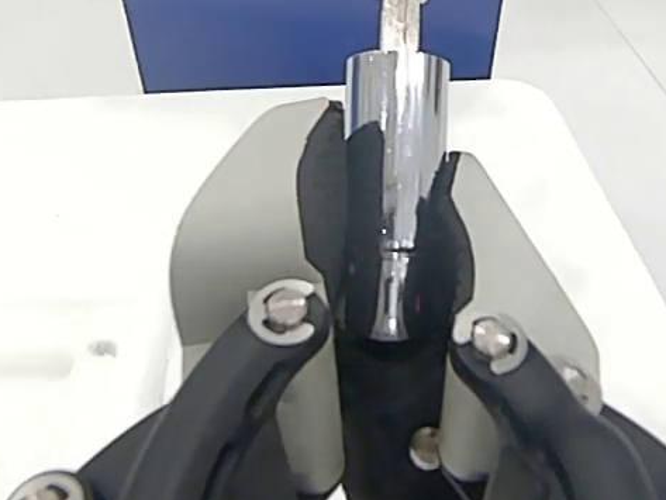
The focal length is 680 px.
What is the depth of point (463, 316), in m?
0.09
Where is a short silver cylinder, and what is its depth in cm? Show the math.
Pixel: (396, 92)
Endpoints: (385, 340), (399, 52)
Span in the image = √((399 − 385)² + (340 − 52)²) = 288 px
Actual span ≈ 5.1 cm
Distance = focal length × actual span / span in the image = 680 × 5.1 / 288 = 12.0 cm
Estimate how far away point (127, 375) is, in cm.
40.3
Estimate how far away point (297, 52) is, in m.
0.75
